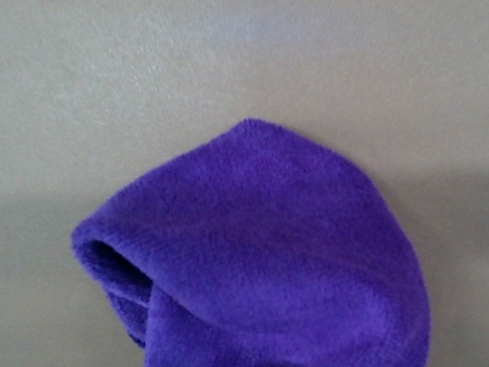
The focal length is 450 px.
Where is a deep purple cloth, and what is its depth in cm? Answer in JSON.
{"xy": [253, 261], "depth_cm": 11.5}
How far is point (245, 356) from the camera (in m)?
0.123
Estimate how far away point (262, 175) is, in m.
0.140
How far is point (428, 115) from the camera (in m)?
0.149
